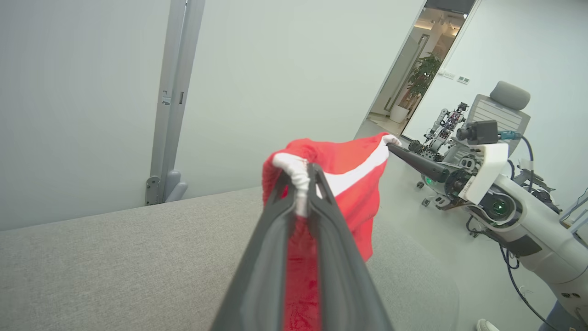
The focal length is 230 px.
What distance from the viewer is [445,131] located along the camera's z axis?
102.39 inches

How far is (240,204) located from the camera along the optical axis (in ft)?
1.536

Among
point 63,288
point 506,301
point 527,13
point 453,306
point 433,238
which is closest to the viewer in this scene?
point 63,288

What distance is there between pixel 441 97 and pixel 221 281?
3.441 metres

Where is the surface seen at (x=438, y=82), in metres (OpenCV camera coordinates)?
(1.948, -1.034, 2.955)

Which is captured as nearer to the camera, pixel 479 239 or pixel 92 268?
pixel 92 268

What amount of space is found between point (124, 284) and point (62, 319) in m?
0.061

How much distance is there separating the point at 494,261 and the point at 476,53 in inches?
99.83

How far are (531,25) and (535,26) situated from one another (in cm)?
6.0

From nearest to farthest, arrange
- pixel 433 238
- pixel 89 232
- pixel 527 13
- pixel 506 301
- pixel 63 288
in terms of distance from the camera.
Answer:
pixel 63 288 < pixel 89 232 < pixel 506 301 < pixel 433 238 < pixel 527 13

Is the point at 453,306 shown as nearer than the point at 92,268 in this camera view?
No

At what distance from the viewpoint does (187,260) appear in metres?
0.310

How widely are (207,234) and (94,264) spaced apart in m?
0.145

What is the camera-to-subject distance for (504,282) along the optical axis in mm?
1162

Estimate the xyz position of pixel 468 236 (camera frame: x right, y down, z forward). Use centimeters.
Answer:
(120.8, 53.0, 150.5)

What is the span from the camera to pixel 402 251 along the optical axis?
552mm

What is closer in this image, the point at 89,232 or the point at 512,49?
the point at 89,232

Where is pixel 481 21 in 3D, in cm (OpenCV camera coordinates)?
(232.8, -171.1, 263.4)

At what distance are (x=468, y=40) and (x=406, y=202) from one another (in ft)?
8.257

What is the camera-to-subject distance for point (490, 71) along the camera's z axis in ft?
8.223

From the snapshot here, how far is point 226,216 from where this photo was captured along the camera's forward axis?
0.419 m

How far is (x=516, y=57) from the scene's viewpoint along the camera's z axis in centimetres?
235.0
